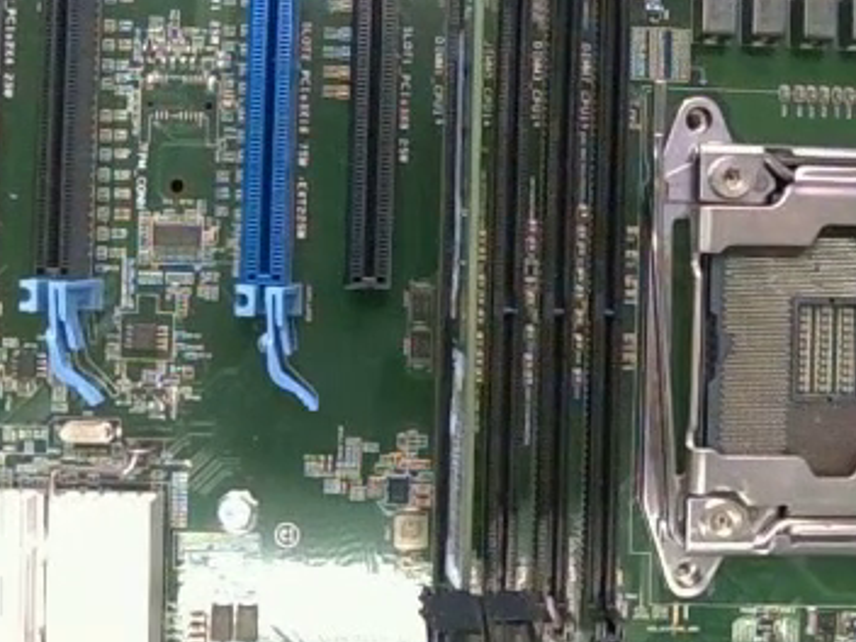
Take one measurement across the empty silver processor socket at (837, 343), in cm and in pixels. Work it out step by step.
Actual span ≈ 8.4 cm
Endpoints: (837, 149), (837, 555)
Span in pixels = 555 - 149 = 406 px
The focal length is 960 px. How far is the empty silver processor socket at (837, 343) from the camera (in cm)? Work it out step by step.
Distance from the camera = focal length · actual span / span in pixels = 960 · 8.4 / 406 = 19.9 cm
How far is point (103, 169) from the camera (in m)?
0.197
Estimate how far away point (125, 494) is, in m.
0.190
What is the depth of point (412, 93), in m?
0.198
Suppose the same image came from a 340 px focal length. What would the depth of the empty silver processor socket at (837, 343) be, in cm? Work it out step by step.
Distance from the camera = focal length · actual span / span in pixels = 340 · 8.4 / 406 = 7.0 cm
